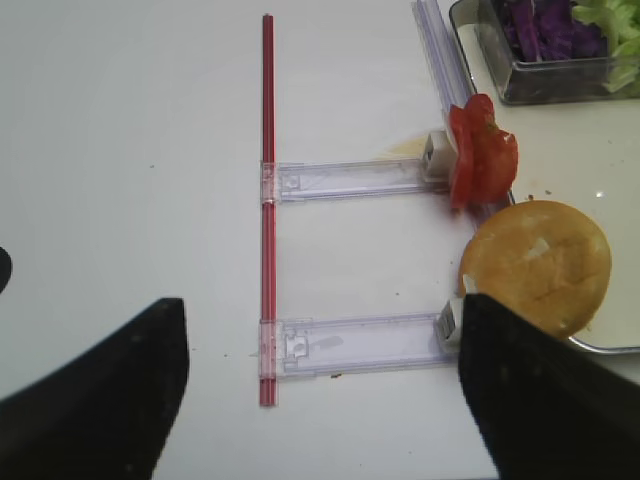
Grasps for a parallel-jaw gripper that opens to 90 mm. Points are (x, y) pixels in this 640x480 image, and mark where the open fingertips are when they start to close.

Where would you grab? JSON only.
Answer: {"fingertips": [[414, 139], [523, 178]]}

